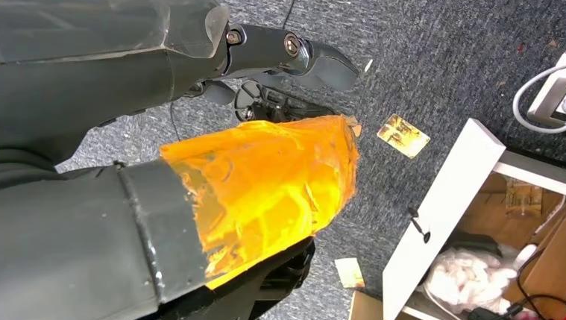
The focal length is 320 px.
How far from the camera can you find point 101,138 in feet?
2.971

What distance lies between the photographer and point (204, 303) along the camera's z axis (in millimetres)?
215

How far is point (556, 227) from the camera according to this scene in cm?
56.3

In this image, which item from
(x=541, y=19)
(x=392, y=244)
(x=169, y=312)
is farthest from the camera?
(x=392, y=244)

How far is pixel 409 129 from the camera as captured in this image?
632 mm

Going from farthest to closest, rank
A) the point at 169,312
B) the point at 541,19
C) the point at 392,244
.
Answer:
the point at 392,244, the point at 541,19, the point at 169,312

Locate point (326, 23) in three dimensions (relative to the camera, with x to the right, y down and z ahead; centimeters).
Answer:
(8.0, -25.4, 60.6)

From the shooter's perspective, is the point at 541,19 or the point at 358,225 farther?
the point at 358,225

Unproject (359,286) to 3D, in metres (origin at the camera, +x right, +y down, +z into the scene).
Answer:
(0.192, 0.319, 0.811)

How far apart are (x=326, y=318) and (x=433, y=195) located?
48.2 cm

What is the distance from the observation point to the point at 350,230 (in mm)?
756

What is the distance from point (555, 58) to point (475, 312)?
1.515ft

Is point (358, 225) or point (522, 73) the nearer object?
point (522, 73)

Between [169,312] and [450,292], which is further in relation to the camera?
[450,292]

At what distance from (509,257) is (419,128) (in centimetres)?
29.6

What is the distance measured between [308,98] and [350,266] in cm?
42.5

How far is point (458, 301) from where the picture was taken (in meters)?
0.596

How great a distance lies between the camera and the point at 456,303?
0.601m

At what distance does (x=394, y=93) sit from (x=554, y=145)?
0.928 feet

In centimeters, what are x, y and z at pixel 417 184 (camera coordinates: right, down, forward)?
(27.5, 5.1, 66.9)

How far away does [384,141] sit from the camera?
65.5 cm

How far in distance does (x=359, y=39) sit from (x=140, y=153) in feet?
2.115

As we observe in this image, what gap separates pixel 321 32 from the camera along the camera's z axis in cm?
61.5
